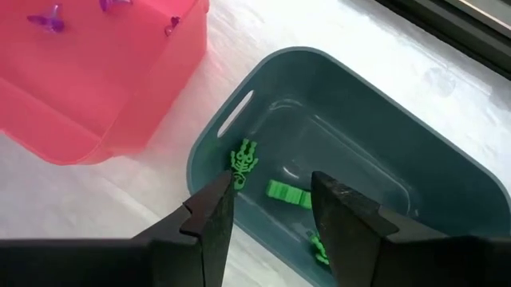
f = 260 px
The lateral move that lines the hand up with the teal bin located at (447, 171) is 4 inches to the right.
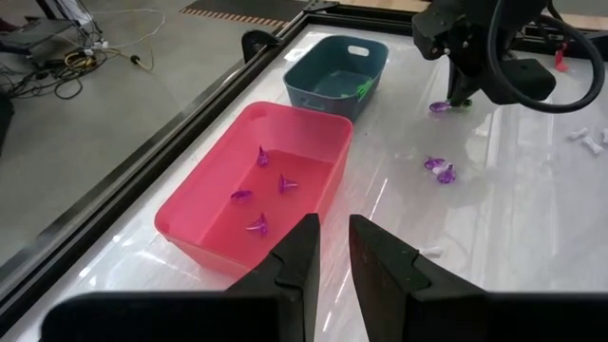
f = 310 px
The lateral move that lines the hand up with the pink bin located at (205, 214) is 4 inches to the left.
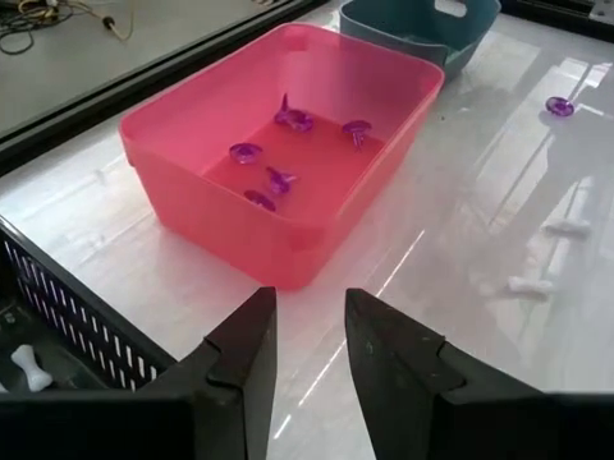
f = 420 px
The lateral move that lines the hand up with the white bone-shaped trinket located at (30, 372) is 5 inches to the left.
